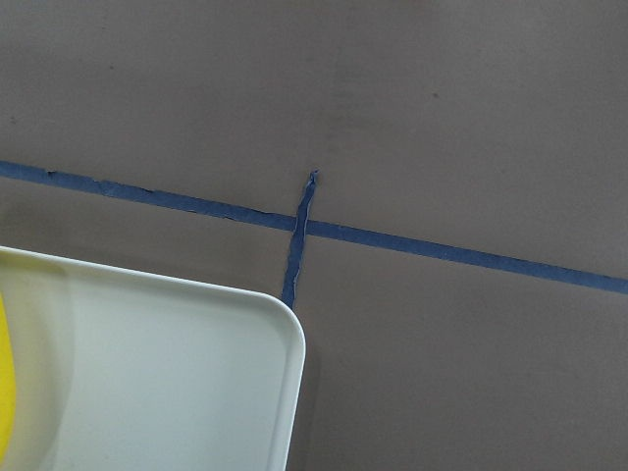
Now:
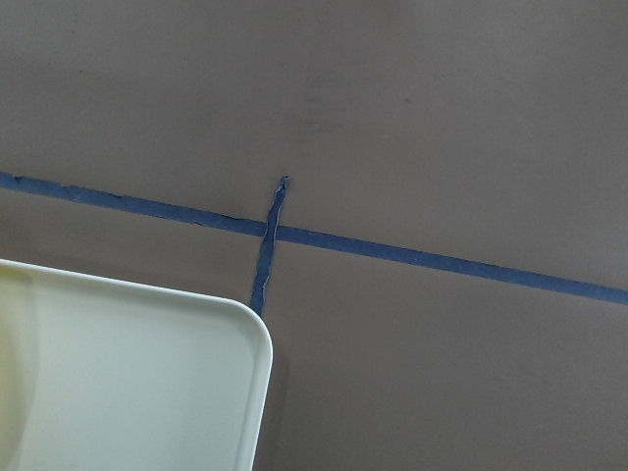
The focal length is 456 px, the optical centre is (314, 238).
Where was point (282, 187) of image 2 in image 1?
[311, 182]
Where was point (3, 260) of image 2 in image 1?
[38, 254]
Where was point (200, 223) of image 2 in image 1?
[231, 217]
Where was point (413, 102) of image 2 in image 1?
[441, 97]
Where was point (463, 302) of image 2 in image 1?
[493, 297]
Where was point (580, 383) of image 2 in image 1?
[610, 378]
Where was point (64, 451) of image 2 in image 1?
[98, 444]
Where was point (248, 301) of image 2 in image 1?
[280, 295]
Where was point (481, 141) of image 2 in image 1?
[509, 136]
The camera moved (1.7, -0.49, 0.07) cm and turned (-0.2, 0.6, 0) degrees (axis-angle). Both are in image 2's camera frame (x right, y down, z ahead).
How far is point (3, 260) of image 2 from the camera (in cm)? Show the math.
Match in image 1: (38, 254)
Lens distortion: small
With the camera's turn undone = (38, 254) rotated by (0.2, -0.6, 0) degrees = (31, 253)
Disparity in x = 31 − 3 = 28 px
Pixels from centre = 31 − 314 = -283 px
Depth = (focal length × move right − pixels from centre × move ahead) / disparity = (456 × 1.7 − (-283) × 0.07) / 28 = (775.2 − (-19.81)) / 28 = 795.01 / 28 = 28.4 cm
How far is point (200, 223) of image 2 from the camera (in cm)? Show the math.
Match in image 1: (231, 217)
Lens distortion: small
With the camera's turn undone = (231, 217) rotated by (0.2, -0.6, 0) degrees = (226, 215)
Disparity in x = 226 − 200 = 26 px
Pixels from centre = 226 − 314 = -88 px
Depth = (focal length × move right − pixels from centre × move ahead) / disparity = (456 × 1.7 − (-88) × 0.07) / 26 = (775.2 − (-6.16)) / 26 = 781.36 / 26 = 30.1 cm
